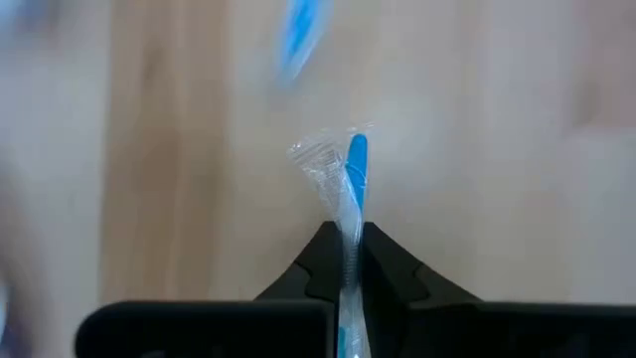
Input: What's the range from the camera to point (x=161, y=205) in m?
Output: 0.11 m
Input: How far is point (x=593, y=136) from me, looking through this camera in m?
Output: 0.13 m
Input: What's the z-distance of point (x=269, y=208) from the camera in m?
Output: 0.11 m
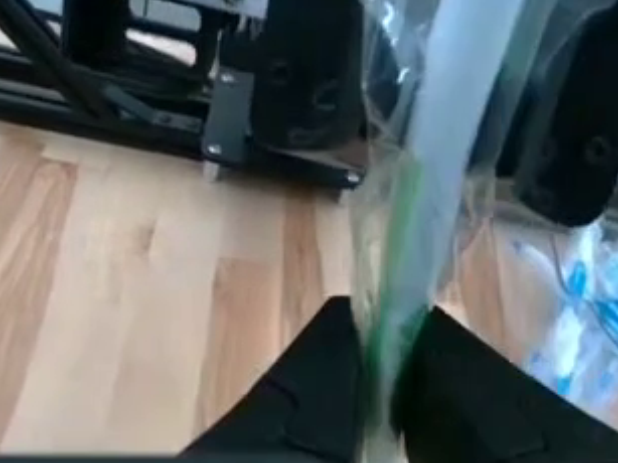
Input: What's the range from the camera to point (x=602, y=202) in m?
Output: 0.13 m
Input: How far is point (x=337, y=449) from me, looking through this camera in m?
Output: 0.06 m
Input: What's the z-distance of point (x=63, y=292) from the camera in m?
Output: 0.38 m
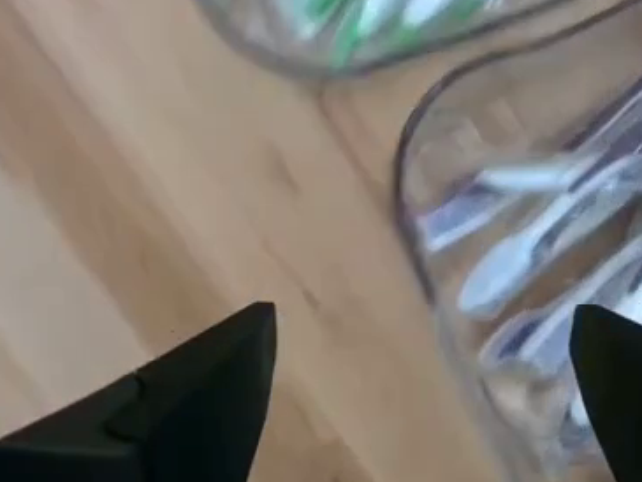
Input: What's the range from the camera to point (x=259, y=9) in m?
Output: 0.22 m
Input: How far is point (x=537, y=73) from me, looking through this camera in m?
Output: 0.23 m
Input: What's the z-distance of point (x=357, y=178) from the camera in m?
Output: 0.23 m
